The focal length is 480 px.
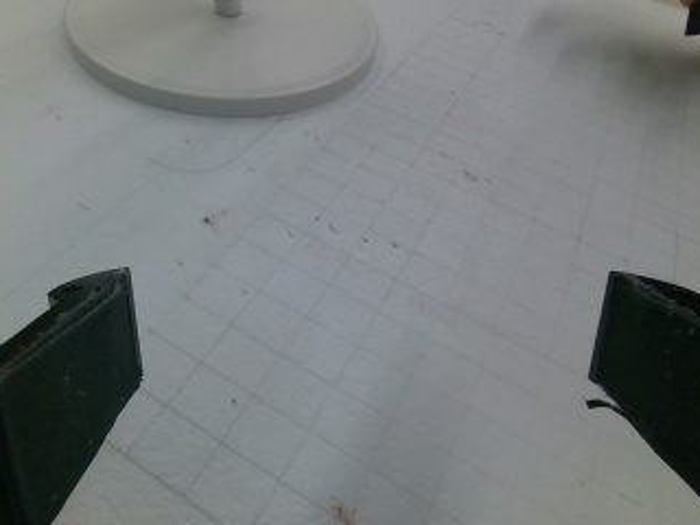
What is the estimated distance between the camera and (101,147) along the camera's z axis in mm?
235

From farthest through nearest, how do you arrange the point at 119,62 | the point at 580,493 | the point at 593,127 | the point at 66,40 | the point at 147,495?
1. the point at 593,127
2. the point at 66,40
3. the point at 119,62
4. the point at 580,493
5. the point at 147,495

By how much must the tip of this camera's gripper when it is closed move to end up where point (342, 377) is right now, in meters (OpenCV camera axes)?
(-0.005, 0.036, 0.067)

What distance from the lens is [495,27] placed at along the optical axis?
1.328 ft

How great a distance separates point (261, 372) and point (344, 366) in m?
0.032

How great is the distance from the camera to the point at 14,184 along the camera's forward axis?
21.0 cm

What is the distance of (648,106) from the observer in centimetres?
36.0

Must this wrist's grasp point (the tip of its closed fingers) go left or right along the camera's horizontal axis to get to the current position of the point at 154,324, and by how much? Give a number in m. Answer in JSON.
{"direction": "left", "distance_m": 0.078}

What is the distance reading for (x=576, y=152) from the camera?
30.6 cm

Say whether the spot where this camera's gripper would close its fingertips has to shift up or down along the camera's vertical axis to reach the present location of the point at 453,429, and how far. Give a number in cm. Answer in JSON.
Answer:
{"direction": "down", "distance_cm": 5.4}

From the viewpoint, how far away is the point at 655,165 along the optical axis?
0.312m

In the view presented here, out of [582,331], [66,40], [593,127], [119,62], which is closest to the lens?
[582,331]

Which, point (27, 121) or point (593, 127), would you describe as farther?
point (593, 127)

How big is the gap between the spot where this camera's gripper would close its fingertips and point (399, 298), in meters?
0.098

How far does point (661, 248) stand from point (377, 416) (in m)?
0.189

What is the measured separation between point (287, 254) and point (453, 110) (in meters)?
0.168

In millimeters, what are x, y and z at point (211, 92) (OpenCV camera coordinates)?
(-78, -95, 261)

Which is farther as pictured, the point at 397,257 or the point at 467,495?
the point at 397,257

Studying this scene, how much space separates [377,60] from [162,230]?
0.210m

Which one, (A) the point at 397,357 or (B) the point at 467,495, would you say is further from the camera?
(A) the point at 397,357

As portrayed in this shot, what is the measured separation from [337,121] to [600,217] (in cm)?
15.7

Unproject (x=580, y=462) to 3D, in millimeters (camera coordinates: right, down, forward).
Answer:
(84, 73, 178)

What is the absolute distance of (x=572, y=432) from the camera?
185 millimetres

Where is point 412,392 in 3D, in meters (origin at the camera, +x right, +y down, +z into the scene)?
(0.023, 0.049, 0.182)

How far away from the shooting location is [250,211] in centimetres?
22.5

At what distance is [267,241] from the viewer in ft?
0.708

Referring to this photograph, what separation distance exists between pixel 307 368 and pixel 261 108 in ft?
0.526
